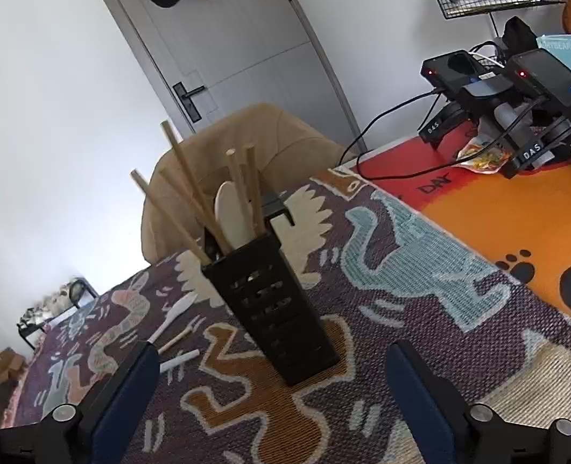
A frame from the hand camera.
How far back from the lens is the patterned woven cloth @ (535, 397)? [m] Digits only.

0.132

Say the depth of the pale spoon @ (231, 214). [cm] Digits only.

18.3

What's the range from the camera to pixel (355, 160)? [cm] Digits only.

59.4

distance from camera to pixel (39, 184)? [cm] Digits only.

152.3

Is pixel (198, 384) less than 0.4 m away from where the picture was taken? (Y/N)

Y

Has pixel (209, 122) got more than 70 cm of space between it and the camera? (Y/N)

Y

